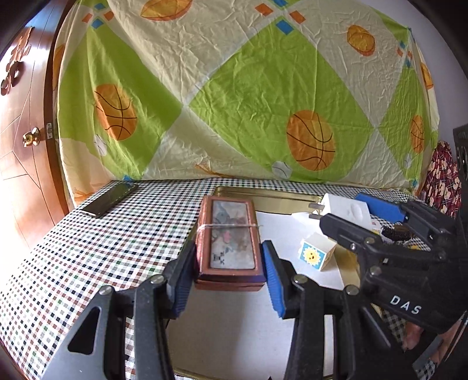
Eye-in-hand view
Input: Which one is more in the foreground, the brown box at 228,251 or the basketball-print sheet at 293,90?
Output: brown box
